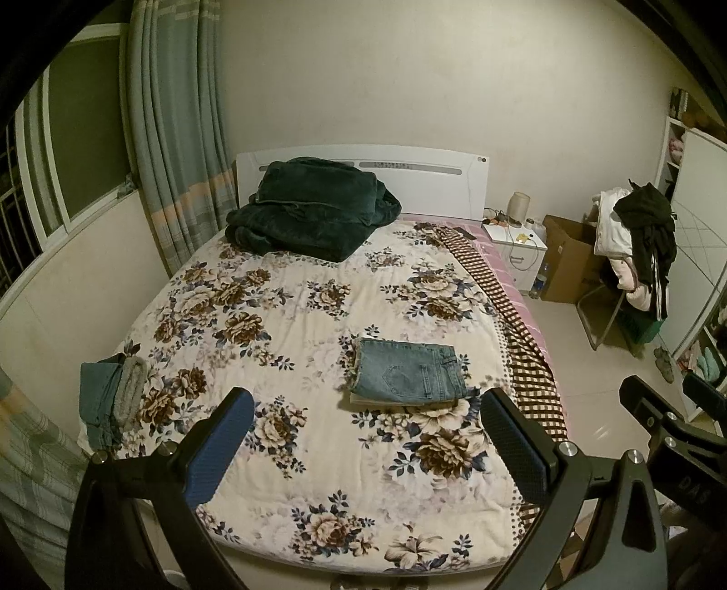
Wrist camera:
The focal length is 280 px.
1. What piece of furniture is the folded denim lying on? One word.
Bed
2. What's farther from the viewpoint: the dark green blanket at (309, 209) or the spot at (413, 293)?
the dark green blanket at (309, 209)
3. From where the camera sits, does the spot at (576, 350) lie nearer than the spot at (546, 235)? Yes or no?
yes
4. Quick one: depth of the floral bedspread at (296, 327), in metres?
1.08m
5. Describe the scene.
A bedroom is seen from above, with a large bed covered in a floral spread. A dark green bundle lies near the white headboard, and folded clothes rest on the bed. A window with curtains is on the left, while a nightstand, a cardboard box and a chair piled with clothes are on the right.
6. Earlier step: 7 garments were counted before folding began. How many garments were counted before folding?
7 garments
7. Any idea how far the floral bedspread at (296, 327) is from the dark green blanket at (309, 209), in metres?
0.76m
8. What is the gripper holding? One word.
Nothing
